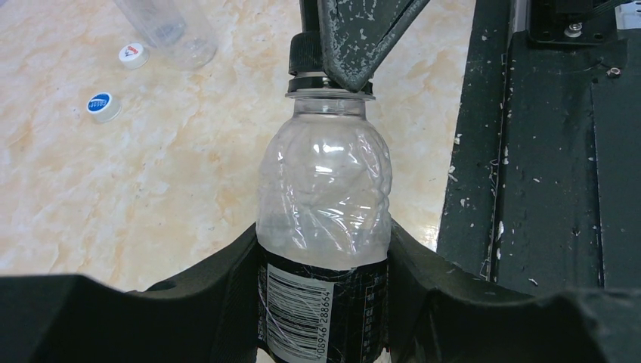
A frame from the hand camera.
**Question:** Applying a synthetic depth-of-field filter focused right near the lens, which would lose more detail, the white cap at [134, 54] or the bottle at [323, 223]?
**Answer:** The white cap

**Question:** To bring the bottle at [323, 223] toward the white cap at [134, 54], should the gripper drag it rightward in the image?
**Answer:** No

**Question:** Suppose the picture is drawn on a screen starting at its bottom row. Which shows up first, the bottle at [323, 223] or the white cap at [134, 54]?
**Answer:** The bottle

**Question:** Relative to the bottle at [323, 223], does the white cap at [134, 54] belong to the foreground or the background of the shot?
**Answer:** The background

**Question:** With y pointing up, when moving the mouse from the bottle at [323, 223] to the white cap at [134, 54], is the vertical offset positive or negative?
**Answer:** Positive

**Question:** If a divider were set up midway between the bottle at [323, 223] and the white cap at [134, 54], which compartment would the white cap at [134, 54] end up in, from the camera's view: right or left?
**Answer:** Left

